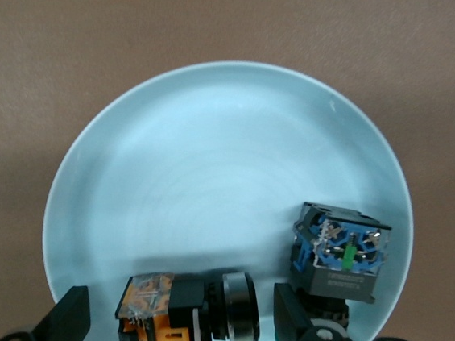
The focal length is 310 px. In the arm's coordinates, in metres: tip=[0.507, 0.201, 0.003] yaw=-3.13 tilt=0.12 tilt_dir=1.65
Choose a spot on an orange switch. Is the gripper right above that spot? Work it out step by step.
Orange switch: at (185, 313)
Spot straight below the gripper: (183, 290)
Gap right in the picture: about 0.002 m
Gap up in the picture: about 0.002 m
Picture right, in the arm's axes = (cos(yaw), sin(yaw)) = (cos(-3.13), sin(-3.13)) = (-1.000, -0.012)
Picture up, in the arm's axes = (-sin(yaw), cos(yaw)) = (0.012, -1.000)
Move = gap right * picture right + gap up * picture up = 0.002 * (-1.000, -0.012) + 0.002 * (0.012, -1.000) = (-0.002, -0.002) m
New position = tip + move = (0.507, 0.201) + (-0.002, -0.002) = (0.505, 0.199) m
Length of the move = sqrt((-0.002)^2 + (-0.002)^2) = 0.003 m
Lined up (within 0.02 m)? 0.003 < 0.02, so yes
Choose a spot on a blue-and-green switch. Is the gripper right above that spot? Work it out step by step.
Blue-and-green switch: at (340, 254)
Spot straight below the gripper: (183, 290)
Gap right in the picture: about 0.075 m
Gap up in the picture: about 0.025 m
Picture right, in the arm's axes = (cos(yaw), sin(yaw)) = (cos(-3.13), sin(-3.13)) = (-1.000, -0.012)
Picture up, in the arm's axes = (-sin(yaw), cos(yaw)) = (0.012, -1.000)
Move = gap right * picture right + gap up * picture up = 0.075 * (-1.000, -0.012) + 0.025 * (0.012, -1.000) = (-0.075, -0.026) m
New position = tip + move = (0.507, 0.201) + (-0.075, -0.026) = (0.432, 0.175) m
Length of the move = sqrt((-0.075)^2 + (-0.026)^2) = 0.079 m
Lined up (within 0.02 m)? 0.079 >= 0.02, so no
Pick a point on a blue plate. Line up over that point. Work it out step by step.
Blue plate: at (209, 130)
Spot straight below the gripper: (183, 290)
Gap right in the picture: about 0.015 m
Gap up in the picture: about 0.083 m
Picture right, in the arm's axes = (cos(yaw), sin(yaw)) = (cos(-3.13), sin(-3.13)) = (-1.000, -0.012)
Picture up, in the arm's axes = (-sin(yaw), cos(yaw)) = (0.012, -1.000)
Move = gap right * picture right + gap up * picture up = 0.015 * (-1.000, -0.012) + 0.083 * (0.012, -1.000) = (-0.014, -0.083) m
New position = tip + move = (0.507, 0.201) + (-0.014, -0.083) = (0.493, 0.118) m
Length of the move = sqrt((-0.014)^2 + (-0.083)^2) = 0.084 m
Lined up before moving (within 0.02 m)? 0.084 >= 0.02, so no
